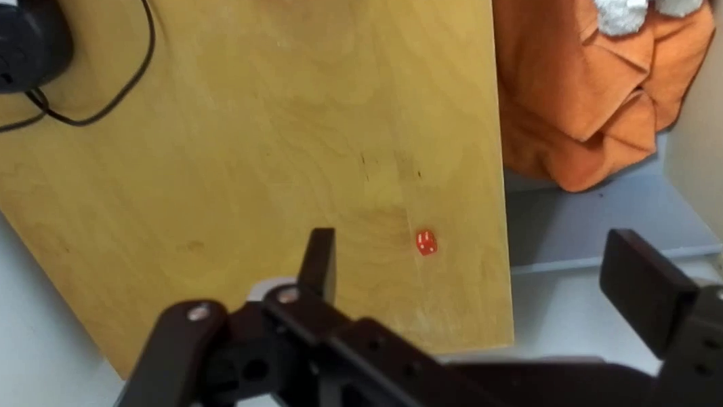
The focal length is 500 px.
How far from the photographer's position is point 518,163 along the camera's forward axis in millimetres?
665

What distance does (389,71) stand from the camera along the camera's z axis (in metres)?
0.388

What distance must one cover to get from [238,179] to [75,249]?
205 mm

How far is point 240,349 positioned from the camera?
112 mm

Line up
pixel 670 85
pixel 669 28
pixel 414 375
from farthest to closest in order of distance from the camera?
1. pixel 670 85
2. pixel 669 28
3. pixel 414 375

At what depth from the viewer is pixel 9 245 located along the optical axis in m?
0.544

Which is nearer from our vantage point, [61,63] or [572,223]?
[61,63]

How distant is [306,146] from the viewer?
16.99 inches

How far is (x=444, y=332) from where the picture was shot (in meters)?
0.548

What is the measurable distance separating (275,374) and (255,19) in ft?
1.041

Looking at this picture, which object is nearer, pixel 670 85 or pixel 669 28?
pixel 669 28

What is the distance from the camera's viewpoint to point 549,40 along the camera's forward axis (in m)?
0.551

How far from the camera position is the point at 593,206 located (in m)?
0.646

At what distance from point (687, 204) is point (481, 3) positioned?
43.1 centimetres

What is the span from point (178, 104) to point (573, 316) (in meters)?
0.483

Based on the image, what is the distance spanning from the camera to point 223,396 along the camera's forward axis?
0.114 meters

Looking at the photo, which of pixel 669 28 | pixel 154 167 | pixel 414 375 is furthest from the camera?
pixel 669 28

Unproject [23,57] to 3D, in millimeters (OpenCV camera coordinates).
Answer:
(-244, -105, 363)

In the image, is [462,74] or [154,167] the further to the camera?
[154,167]

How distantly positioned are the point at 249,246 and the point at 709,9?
1.690ft

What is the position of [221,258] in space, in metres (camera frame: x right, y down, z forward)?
(-0.142, 0.055, 0.511)

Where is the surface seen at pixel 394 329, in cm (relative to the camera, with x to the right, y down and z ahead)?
(3.6, 13.9, 55.1)

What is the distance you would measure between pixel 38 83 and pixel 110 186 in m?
0.118
